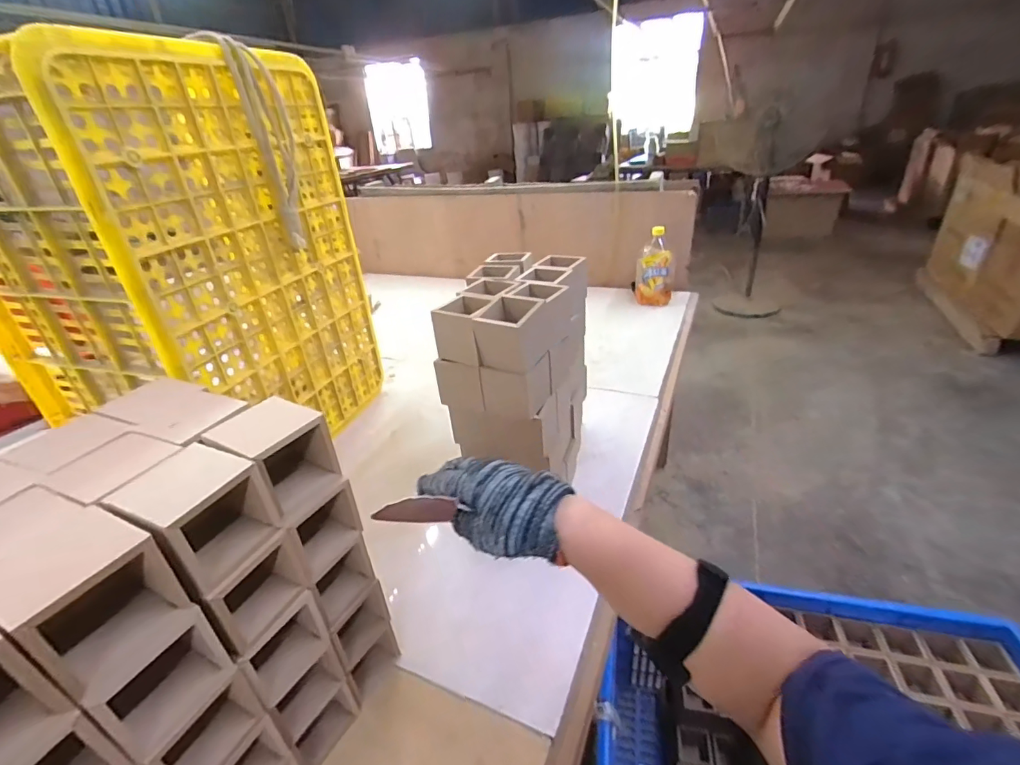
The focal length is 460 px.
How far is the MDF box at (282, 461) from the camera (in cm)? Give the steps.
Edge pixels: (239, 412), (328, 499)
True size ≈ 9.6 cm
Apparent size = √((328 - 239)² + (499 - 412)²) = 124 px
Depth = focal length × true size / apparent size = 460 × 9.6 / 124 = 35.6 cm
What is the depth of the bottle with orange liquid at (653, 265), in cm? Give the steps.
Edge pixels: (656, 225), (652, 306)
True size ≈ 22.1 cm
Apparent size = √((656 - 652)² + (306 - 225)²) = 81 px
Depth = focal length × true size / apparent size = 460 × 22.1 / 81 = 125.5 cm
